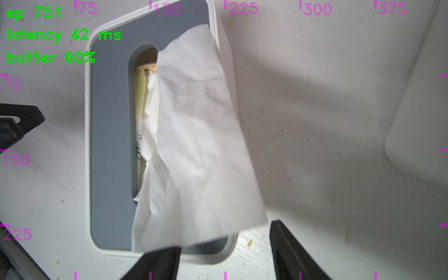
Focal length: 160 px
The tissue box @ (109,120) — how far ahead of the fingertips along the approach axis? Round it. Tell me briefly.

Roughly 6cm ahead of the tips.

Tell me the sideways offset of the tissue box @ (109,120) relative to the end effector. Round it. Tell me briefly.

Approximately 10cm to the left.

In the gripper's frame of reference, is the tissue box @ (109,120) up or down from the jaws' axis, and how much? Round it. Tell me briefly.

4cm up in the tool frame.

